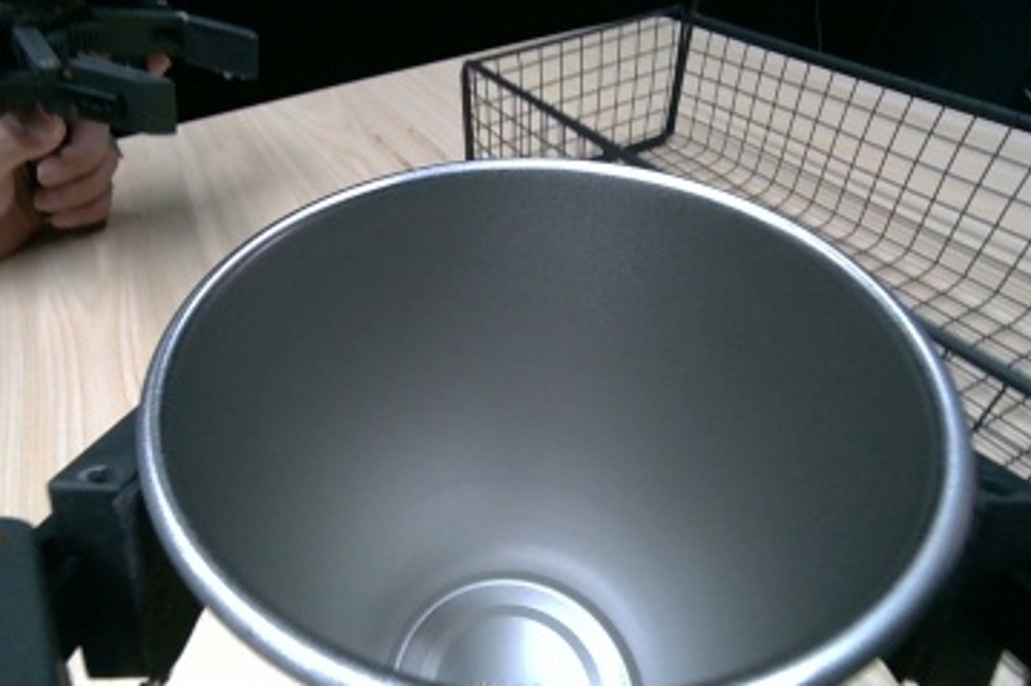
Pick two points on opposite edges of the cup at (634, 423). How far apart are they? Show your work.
True size ≈ 8.1 cm
Opposite edges: (142, 423), (963, 423)
Size in the image = 963 - 142 = 821 px
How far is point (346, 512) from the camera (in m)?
0.099
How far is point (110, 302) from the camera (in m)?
0.310
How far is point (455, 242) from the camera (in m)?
0.099
